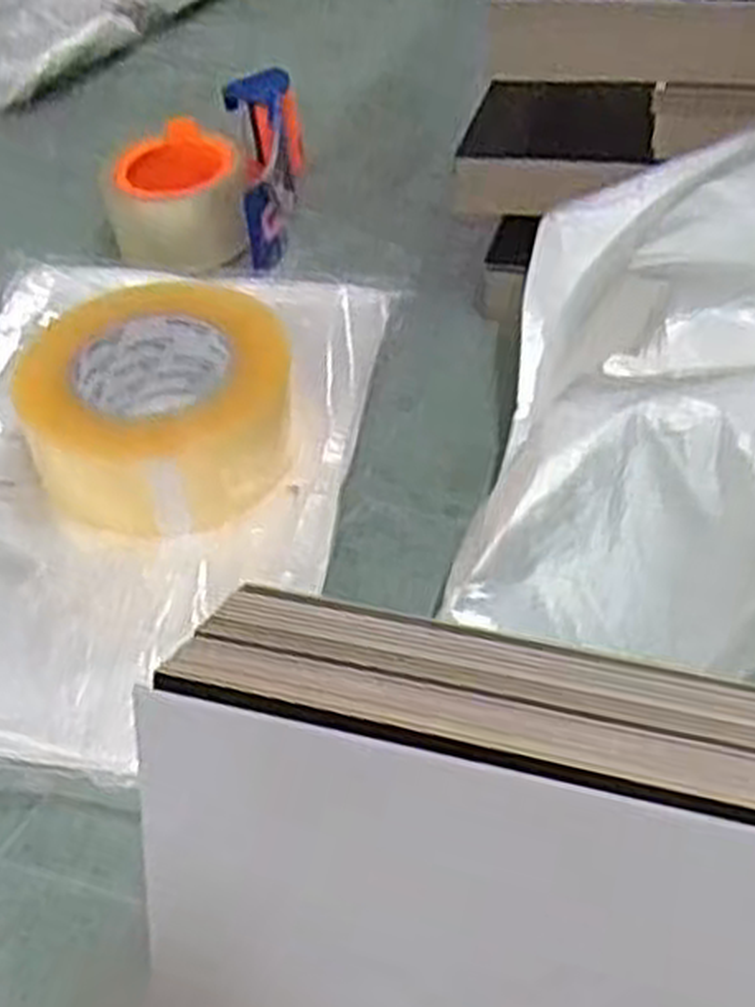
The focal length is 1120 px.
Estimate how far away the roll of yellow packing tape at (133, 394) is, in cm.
54.6
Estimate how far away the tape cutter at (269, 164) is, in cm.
68.9
